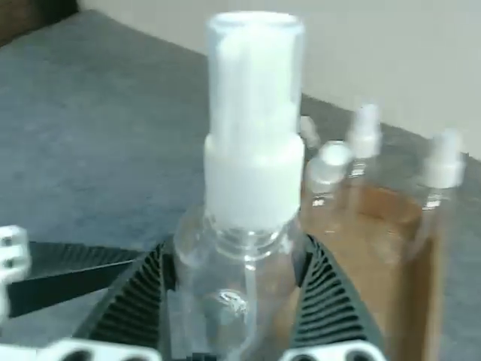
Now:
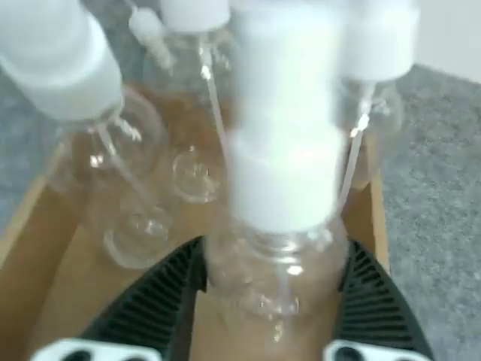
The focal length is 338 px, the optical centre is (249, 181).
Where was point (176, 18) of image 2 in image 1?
[353, 151]
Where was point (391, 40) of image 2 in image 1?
[446, 172]
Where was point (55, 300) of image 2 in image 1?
hidden
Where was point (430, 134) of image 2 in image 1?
out of view
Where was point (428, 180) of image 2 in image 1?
out of view
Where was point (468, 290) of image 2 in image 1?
out of view
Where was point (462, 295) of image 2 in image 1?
out of view
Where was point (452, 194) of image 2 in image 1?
out of view
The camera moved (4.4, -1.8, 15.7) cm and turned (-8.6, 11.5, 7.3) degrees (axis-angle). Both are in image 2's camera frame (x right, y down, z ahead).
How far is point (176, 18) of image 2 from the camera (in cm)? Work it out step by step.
In image 1: (353, 151)
Lens distortion: small
Corrected for the turn = (353, 151) rotated by (8.6, -11.5, -7.3) degrees = (276, 92)
Parallax in x = 276 - 176 = 100 px
Pixels from centre = 276 - 249 = 27 px
Depth = (focal length · move right - pixels from centre · move ahead) / parallax = (338 · 4.4 - 27 · 15.7) / 100 = (1487.2 - 423.9) / 100 = 1063.3 / 100 = 10.6 cm
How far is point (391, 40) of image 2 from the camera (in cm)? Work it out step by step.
In image 1: (446, 172)
Lens distortion: small
Corrected for the turn = (446, 172) rotated by (8.6, -11.5, -7.3) degrees = (361, 104)
Parallax in y = 104 - 40 = 64 px
Pixels from centre = 104 - 181 = -77 px
Depth = (focal length · move down - pixels from centre · move ahead) / parallax = (338 · (-1.8) - (-77) · 15.7) / 64 = (-608.4 - (-1208.9)) / 64 = 600.5 / 64 = 9.4 cm
